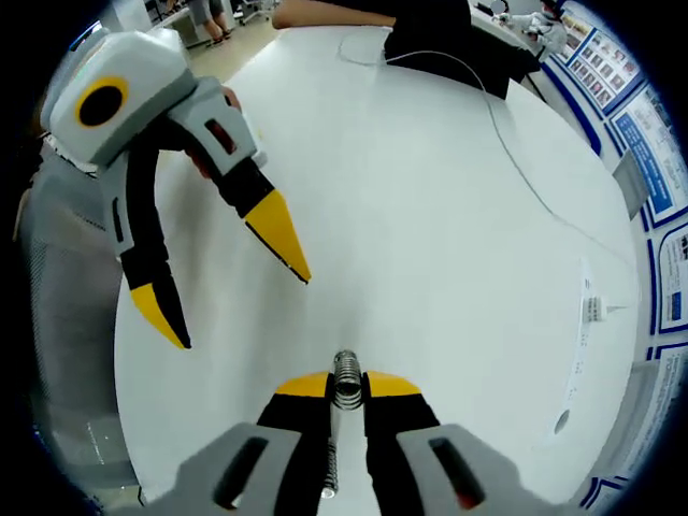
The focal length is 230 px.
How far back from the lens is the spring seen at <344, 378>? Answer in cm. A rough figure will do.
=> Around 10 cm.
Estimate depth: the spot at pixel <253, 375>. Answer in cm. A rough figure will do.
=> Around 15 cm.
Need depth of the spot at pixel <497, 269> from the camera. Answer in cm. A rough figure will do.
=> Around 18 cm.
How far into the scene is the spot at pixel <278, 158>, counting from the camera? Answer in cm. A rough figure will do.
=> Around 19 cm.
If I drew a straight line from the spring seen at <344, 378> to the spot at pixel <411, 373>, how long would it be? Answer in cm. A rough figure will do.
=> Around 8 cm.
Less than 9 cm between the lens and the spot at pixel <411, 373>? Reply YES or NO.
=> NO.
